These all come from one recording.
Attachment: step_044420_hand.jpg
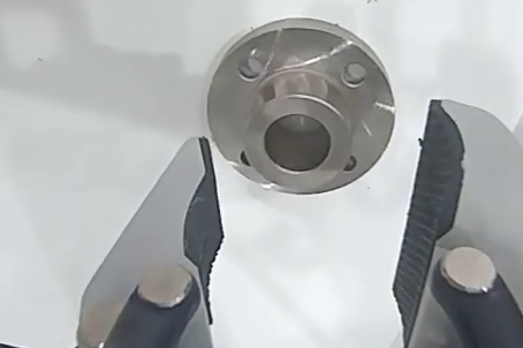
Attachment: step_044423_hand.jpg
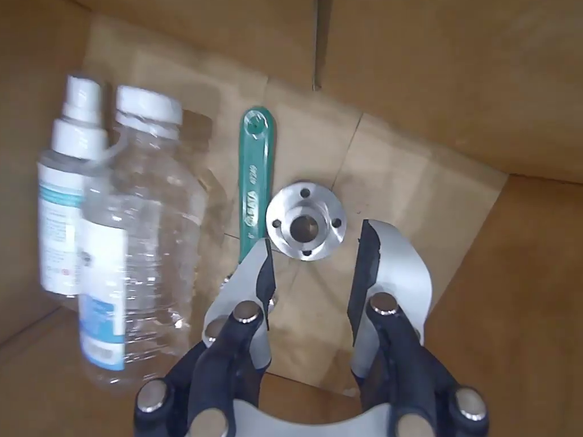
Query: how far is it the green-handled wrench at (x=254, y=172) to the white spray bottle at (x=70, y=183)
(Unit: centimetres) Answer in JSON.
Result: {"result_cm": 10.4}
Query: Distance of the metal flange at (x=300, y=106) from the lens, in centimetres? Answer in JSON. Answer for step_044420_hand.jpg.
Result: {"result_cm": 15.1}
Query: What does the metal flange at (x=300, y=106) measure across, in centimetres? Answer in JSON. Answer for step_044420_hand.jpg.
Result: {"result_cm": 5.6}
